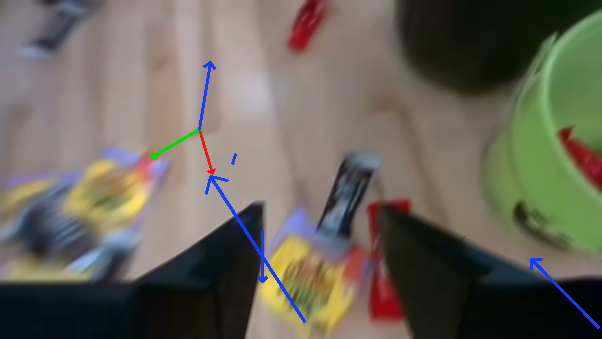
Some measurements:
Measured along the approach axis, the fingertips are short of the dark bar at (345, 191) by 14.1 centimetres.
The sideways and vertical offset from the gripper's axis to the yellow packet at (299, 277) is 1.1 centimetres to the left and 11.2 centimetres down.
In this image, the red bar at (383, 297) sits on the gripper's right.
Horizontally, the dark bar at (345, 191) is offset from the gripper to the right.
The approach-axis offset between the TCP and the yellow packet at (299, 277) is 10.3 centimetres.
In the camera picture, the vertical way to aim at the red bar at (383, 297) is down.
